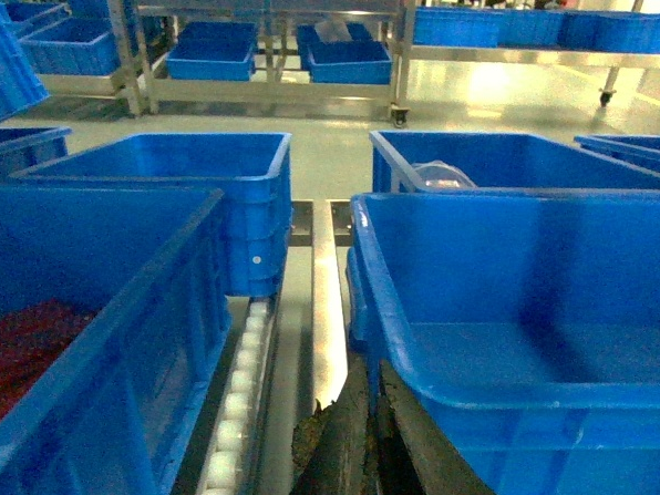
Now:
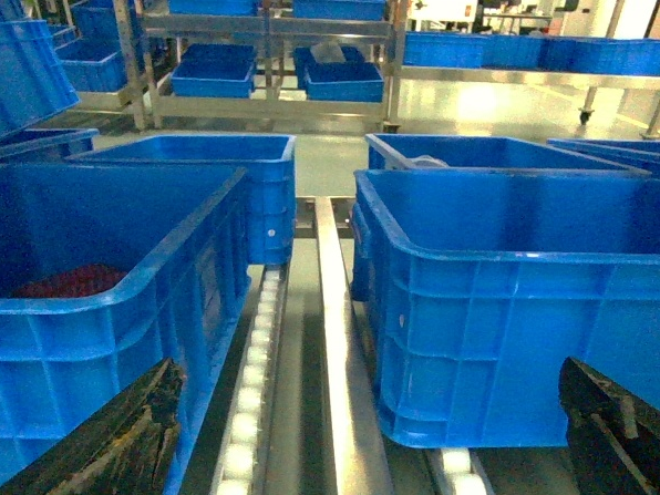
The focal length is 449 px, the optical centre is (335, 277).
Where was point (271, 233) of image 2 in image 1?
[257, 260]
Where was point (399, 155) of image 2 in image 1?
[406, 165]
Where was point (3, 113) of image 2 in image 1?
out of view
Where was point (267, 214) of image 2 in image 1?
[251, 239]
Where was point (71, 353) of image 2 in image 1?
out of view
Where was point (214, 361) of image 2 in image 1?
[173, 454]
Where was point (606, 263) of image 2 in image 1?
out of view
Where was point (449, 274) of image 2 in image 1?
[478, 419]
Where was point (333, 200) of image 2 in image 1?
[334, 204]
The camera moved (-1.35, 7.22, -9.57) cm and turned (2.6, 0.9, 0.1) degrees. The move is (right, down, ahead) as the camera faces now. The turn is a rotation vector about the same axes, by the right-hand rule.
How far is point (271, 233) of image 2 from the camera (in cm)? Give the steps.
Match in image 1: (257, 260)
Lens distortion: small
Corrected for the turn = (257, 260) rotated by (-2.6, -0.9, -0.1) degrees = (250, 281)
Parallax in y = 281 - 233 = 48 px
Pixels from centre = 281 - 277 = 4 px
Depth = (focal length × move down - pixels from centre × move ahead) / parallax = (449 × 7.22 - 4 × (-9.57)) / 48 = (3241.78 - (-38.28)) / 48 = 3280.06 / 48 = 68.3 cm
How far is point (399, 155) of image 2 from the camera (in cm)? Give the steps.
Match in image 1: (406, 165)
Lens distortion: small
Corrected for the turn = (406, 165) rotated by (-2.6, -0.9, -0.1) degrees = (398, 187)
Parallax in y = 187 - 155 = 32 px
Pixels from centre = 187 - 277 = -90 px
Depth = (focal length × move down - pixels from centre × move ahead) / parallax = (449 × 7.22 - (-90) × (-9.57)) / 32 = (3241.78 - 861.3) / 32 = 2380.48 / 32 = 74.4 cm
